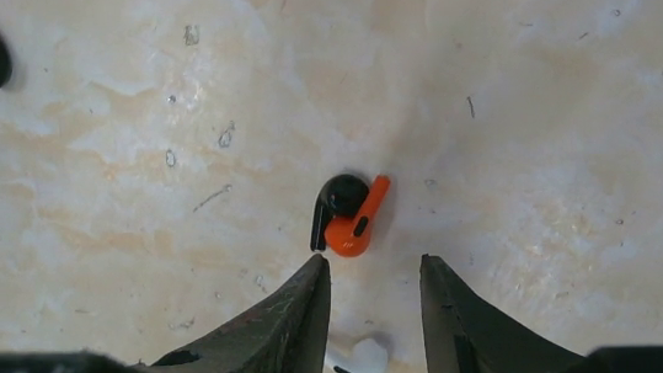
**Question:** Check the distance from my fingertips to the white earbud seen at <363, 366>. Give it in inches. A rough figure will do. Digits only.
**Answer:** 2

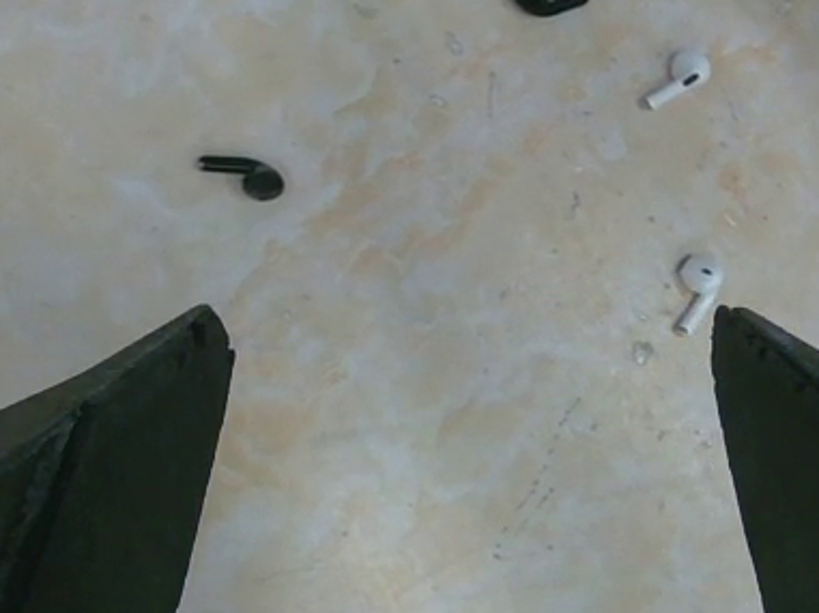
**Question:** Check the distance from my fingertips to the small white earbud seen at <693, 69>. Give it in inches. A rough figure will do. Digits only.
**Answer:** 9

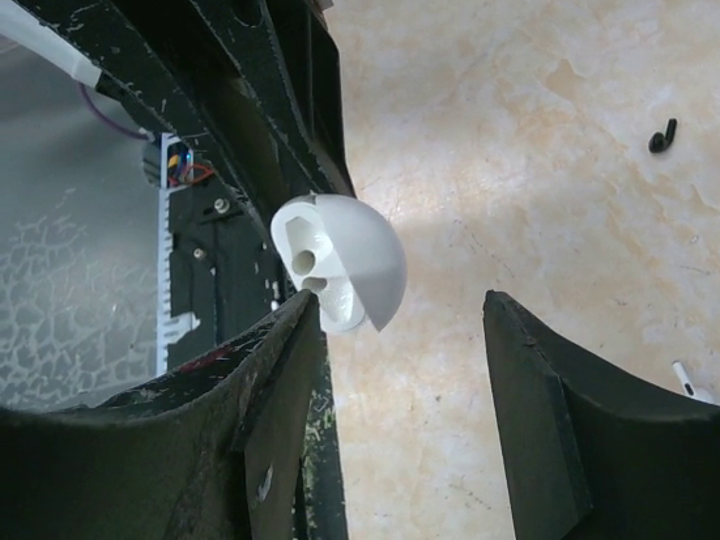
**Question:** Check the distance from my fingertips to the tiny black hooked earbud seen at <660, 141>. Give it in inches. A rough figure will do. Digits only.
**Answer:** 12

